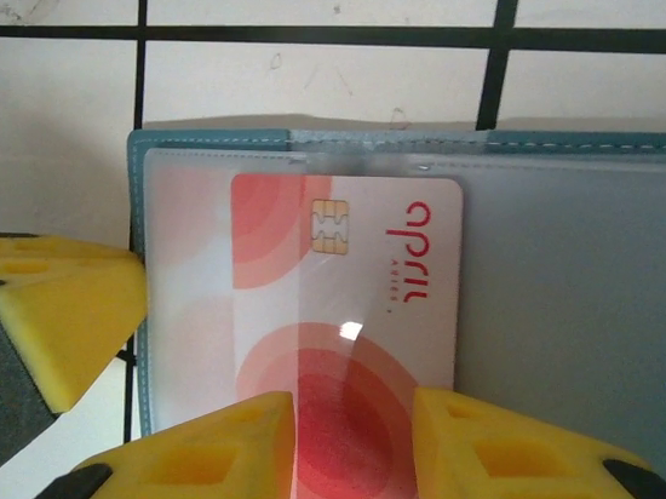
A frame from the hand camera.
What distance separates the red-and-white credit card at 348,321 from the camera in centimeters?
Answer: ~10.1 centimetres
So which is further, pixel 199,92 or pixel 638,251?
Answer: pixel 199,92
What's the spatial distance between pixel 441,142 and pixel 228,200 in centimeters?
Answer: ~5.2 centimetres
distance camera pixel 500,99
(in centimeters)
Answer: ~9.0 centimetres
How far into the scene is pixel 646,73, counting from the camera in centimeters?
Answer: ~7.8 centimetres
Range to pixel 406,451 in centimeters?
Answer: ~9.8 centimetres
